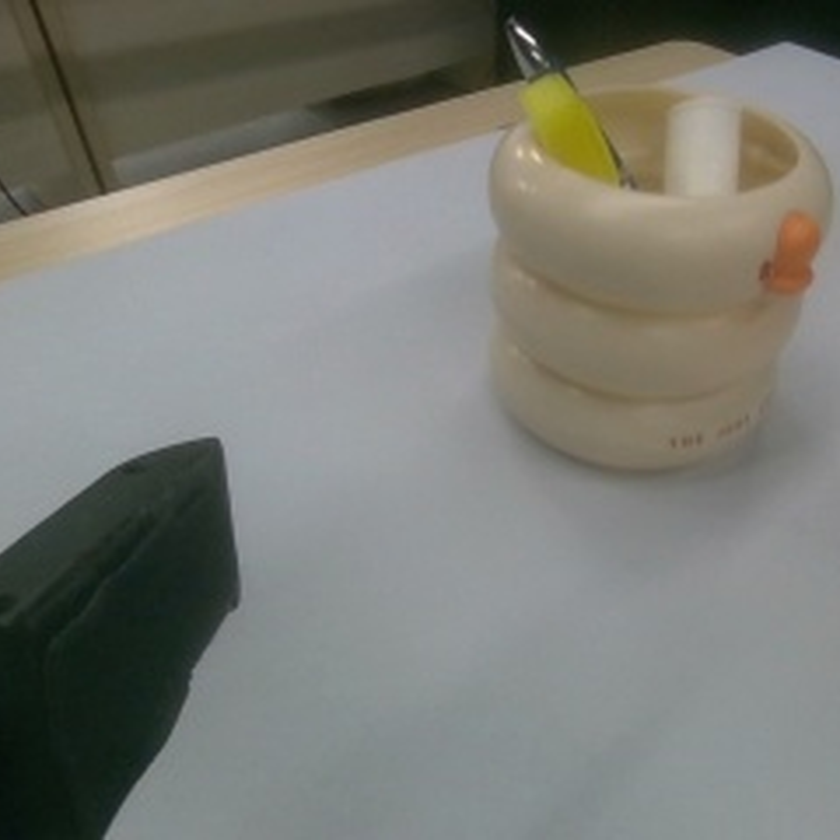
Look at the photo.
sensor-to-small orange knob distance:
19.9 centimeters.
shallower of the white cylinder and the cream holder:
The cream holder.
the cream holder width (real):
9.2 centimeters.
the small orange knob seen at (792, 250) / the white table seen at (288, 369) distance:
18.8 centimeters.
